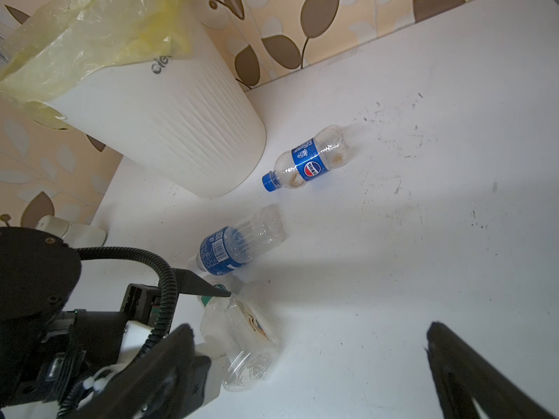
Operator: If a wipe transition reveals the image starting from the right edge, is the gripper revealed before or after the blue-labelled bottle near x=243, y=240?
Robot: Before.
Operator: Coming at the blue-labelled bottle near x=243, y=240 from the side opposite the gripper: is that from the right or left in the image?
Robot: Left.
